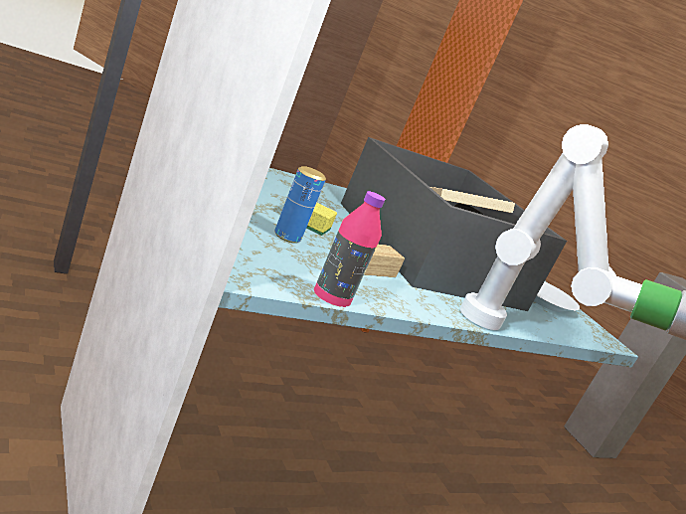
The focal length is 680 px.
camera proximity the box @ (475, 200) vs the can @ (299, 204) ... the can
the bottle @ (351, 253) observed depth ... 1.04 m
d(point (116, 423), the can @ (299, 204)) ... 0.53 m
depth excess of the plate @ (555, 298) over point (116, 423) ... 0.31 m
